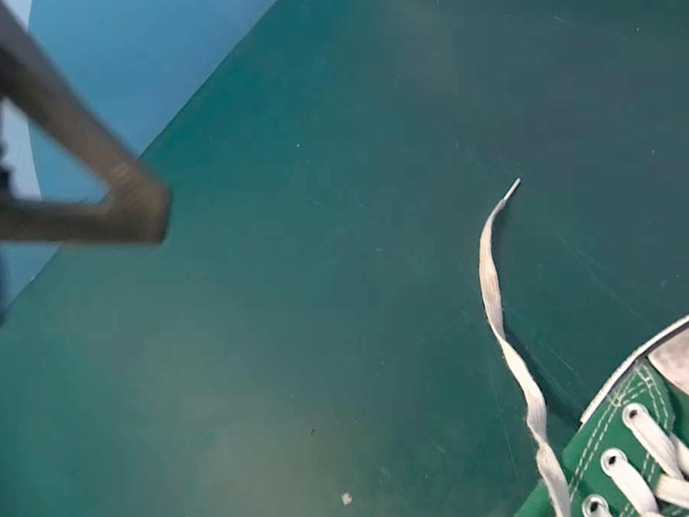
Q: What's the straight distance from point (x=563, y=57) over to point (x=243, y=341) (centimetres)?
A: 29.0 centimeters
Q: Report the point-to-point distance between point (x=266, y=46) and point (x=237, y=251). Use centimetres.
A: 27.1 centimeters
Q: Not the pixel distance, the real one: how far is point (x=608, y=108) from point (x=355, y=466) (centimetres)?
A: 24.6 centimeters
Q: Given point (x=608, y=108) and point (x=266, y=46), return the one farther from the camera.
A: point (x=266, y=46)
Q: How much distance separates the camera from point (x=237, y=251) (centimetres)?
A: 43.7 centimeters
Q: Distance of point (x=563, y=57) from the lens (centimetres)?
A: 34.0 centimeters
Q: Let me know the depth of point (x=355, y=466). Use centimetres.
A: 28.3 centimeters
